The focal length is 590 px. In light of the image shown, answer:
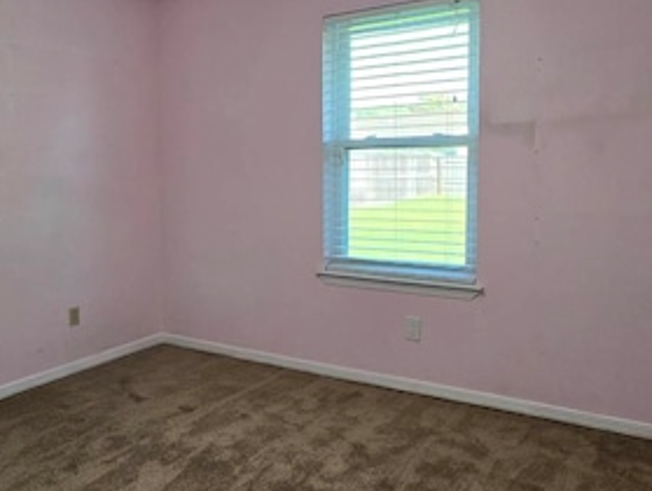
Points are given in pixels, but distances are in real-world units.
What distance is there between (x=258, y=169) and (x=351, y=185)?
25.5 inches

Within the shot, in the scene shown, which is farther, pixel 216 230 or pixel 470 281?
pixel 216 230

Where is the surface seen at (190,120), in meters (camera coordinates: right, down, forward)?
(-0.95, -0.87, 3.97)

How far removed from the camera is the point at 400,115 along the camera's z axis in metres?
3.31

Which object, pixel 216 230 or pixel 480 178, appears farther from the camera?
pixel 216 230

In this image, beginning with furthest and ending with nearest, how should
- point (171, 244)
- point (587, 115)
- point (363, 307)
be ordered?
point (171, 244)
point (363, 307)
point (587, 115)

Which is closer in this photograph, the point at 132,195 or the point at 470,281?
the point at 470,281

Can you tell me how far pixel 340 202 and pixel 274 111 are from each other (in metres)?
0.71

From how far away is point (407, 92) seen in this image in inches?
129

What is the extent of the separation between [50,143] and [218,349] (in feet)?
5.65

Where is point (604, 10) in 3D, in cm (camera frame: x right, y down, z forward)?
(125, -108, 275)

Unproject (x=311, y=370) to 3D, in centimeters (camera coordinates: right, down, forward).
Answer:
(-11, 76, 370)

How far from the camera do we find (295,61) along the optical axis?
3548 mm

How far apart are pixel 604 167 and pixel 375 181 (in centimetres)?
118

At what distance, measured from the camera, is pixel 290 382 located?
3.53m

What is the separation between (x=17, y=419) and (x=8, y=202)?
46.5 inches

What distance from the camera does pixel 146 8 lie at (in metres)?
3.94

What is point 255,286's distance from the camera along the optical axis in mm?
3873

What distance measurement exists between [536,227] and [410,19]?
1.30 m

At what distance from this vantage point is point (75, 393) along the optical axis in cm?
328

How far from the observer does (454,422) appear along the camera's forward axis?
3.02 m

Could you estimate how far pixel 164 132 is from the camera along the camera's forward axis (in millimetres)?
4105

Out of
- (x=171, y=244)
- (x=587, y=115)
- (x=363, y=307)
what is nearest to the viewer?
(x=587, y=115)
